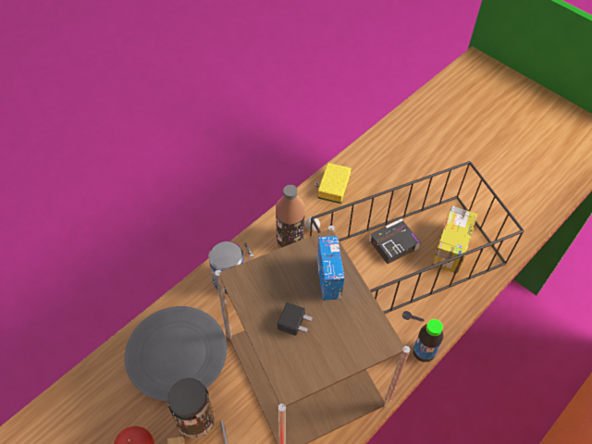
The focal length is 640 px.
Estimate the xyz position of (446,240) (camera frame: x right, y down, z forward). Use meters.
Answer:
(0.335, 0.042, 1.425)

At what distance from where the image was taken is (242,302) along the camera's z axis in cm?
110.8

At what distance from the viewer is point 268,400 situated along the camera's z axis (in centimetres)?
128.2

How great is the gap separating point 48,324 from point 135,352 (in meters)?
1.145

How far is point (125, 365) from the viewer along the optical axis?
4.300 ft

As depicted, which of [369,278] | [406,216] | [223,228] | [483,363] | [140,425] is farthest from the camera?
[223,228]

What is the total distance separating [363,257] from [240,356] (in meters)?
0.370

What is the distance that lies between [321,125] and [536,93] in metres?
1.240

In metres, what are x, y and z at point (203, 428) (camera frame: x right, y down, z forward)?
(-0.176, 0.391, 1.209)

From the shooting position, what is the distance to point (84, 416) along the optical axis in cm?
126.6

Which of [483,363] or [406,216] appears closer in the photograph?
[406,216]

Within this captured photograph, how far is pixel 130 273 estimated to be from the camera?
244.9 centimetres

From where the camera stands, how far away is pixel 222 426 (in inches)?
49.25

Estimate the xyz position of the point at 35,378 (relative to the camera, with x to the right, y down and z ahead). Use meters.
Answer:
(-0.897, 0.540, 2.204)

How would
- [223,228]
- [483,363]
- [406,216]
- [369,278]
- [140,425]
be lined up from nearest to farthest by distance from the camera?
1. [140,425]
2. [369,278]
3. [406,216]
4. [483,363]
5. [223,228]

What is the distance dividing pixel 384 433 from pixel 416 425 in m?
0.114

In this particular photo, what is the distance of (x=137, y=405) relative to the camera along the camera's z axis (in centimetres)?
128.0

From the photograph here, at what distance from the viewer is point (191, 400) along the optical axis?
114.8 centimetres

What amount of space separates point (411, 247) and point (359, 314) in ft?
1.375

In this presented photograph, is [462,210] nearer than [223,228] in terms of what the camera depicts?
Yes

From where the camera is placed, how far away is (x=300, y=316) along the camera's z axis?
1067 mm

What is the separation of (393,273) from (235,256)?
37.0cm
